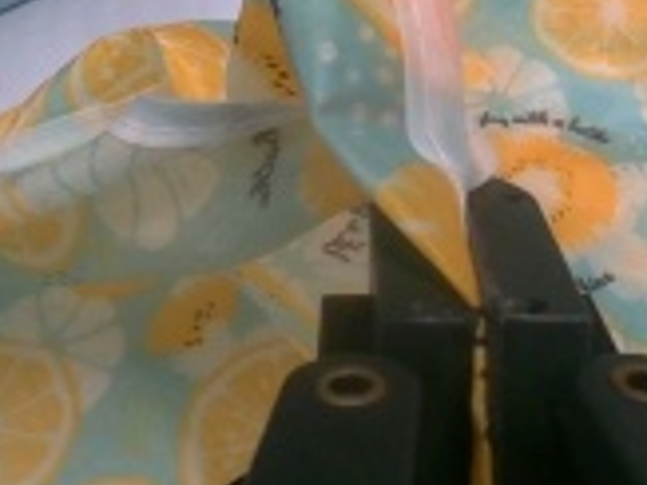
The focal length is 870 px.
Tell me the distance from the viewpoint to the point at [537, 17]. 11.0 inches
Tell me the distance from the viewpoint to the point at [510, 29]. 11.0 inches
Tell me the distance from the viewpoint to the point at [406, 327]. 3.3 inches
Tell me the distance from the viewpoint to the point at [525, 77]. 10.6 inches
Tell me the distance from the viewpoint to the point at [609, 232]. 9.1 inches
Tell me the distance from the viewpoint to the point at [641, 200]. 9.3 inches
